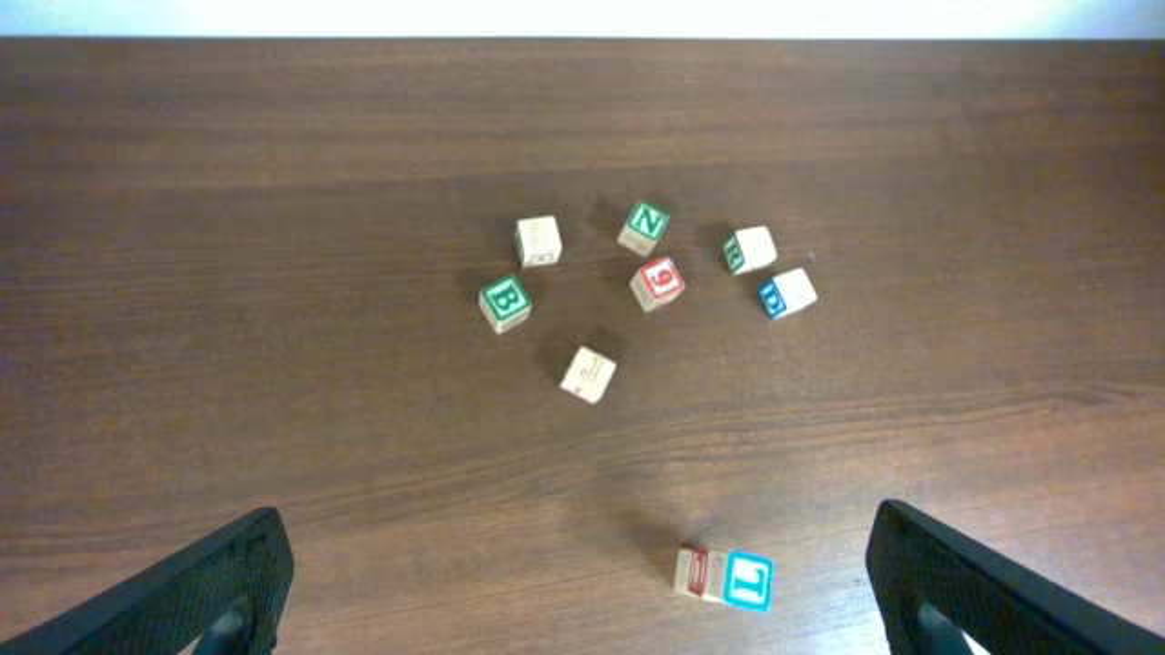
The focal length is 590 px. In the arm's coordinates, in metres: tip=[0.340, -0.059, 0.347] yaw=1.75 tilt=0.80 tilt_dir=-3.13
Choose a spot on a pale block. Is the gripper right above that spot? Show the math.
Pale block: pixel (539, 242)
Spot straight below the gripper: (497, 531)
Error right in the image ≈ 0.020 m
Error up in the image ≈ 0.218 m
Image right, in the arm's axes = (cos(yaw), sin(yaw)) = (cos(1.75), sin(1.75)) = (-0.178, 0.984)
Image up, in the arm's axes = (-sin(yaw), cos(yaw)) = (-0.984, -0.178)
Move = error right * image right + error up * image up = 0.020 * (-0.178, 0.984) + 0.218 * (-0.984, -0.178) = (-0.218, -0.019) m
Goal = tip + move = (0.340, -0.059) + (-0.218, -0.019) = (0.122, -0.078) m
Length of the move = sqrt((-0.218)^2 + (-0.019)^2) = 0.219 m
Lined up (within 0.02 m)? 0.219 >= 0.02, so no
